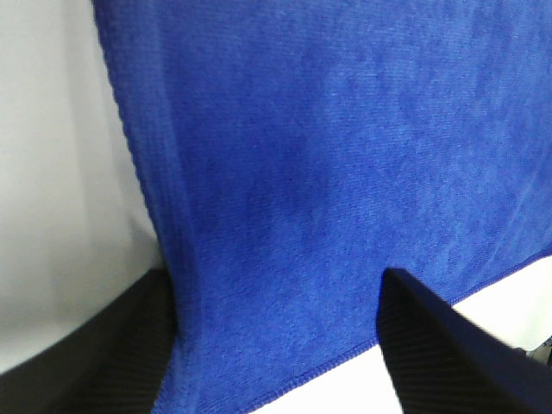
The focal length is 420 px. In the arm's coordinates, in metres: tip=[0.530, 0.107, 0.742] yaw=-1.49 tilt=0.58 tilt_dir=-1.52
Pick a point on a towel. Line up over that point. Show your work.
Towel: at (327, 173)
Spot straight below the gripper: (238, 267)
Error right in the picture ~ 0.037 m
Error up in the picture ~ 0.024 m
Picture right, in the arm's axes = (cos(yaw), sin(yaw)) = (cos(-1.49), sin(-1.49)) = (0.081, -0.997)
Picture up, in the arm's axes = (-sin(yaw), cos(yaw)) = (0.997, 0.081)
Move = error right * picture right + error up * picture up = 0.037 * (0.081, -0.997) + 0.024 * (0.997, 0.081) = (0.027, -0.035) m
Target = tip + move = (0.530, 0.107) + (0.027, -0.035) = (0.557, 0.072) m
Distance to move = sqrt(0.027**2 + (-0.035)**2) = 0.044 m
Lined up before moving (within 0.02 m)? 0.044 >= 0.02, so no
